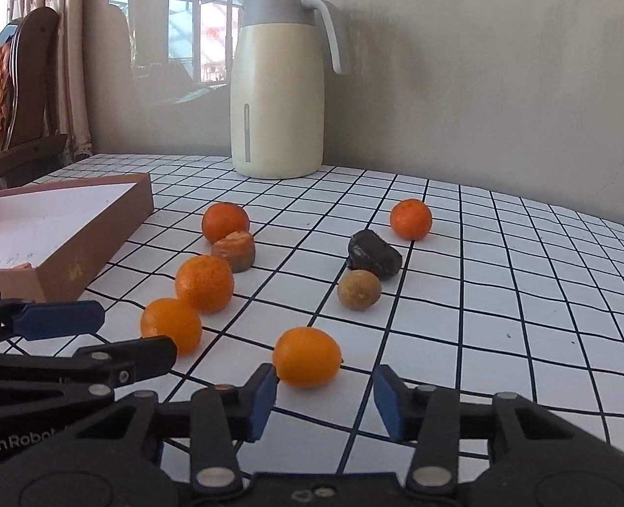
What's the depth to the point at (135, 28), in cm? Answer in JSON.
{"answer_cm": 60.7}
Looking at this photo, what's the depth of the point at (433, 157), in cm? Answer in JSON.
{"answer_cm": 53.4}
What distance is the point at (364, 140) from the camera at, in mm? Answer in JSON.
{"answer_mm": 563}
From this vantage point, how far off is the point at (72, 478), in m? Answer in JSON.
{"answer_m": 0.045}
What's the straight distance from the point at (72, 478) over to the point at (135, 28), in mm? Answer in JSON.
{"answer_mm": 834}
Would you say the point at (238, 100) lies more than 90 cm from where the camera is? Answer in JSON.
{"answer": false}
